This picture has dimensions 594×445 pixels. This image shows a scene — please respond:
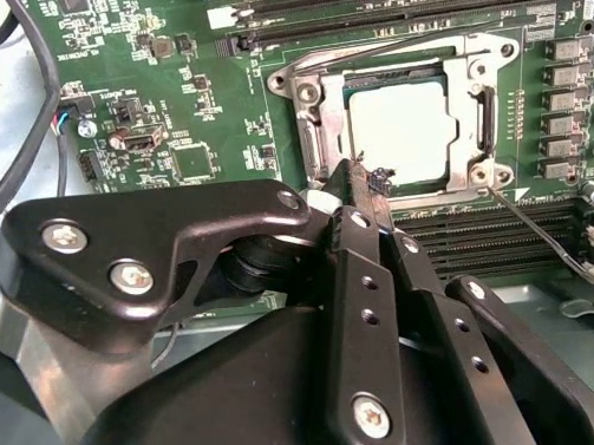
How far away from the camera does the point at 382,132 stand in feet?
0.640

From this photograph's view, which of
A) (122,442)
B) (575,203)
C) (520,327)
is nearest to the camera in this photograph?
(122,442)

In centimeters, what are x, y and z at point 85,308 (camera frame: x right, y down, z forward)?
(-3.0, 1.2, 6.8)

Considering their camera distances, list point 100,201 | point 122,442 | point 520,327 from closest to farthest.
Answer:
point 122,442 < point 100,201 < point 520,327

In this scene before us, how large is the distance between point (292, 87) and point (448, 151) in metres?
0.072

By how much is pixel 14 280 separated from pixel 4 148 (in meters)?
0.196

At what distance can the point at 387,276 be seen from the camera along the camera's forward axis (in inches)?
3.99

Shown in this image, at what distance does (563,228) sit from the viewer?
217mm

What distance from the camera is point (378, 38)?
18.3cm

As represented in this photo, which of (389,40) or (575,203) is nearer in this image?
(389,40)

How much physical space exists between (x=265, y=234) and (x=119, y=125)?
132mm

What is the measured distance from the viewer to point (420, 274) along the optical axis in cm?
11.4

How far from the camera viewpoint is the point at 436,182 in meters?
0.208

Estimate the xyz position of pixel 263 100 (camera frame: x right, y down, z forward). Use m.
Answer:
(-0.014, -0.052, 0.200)

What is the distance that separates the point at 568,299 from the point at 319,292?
183 mm

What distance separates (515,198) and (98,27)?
0.196 meters

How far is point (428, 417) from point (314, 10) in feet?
0.506

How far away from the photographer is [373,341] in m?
0.078

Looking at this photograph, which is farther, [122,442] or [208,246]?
[208,246]

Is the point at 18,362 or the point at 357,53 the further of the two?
the point at 357,53

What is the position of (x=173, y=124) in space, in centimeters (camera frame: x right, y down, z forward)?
(-5.4, -4.3, 20.7)

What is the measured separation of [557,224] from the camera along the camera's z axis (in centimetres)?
21.7

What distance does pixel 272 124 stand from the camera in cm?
20.4
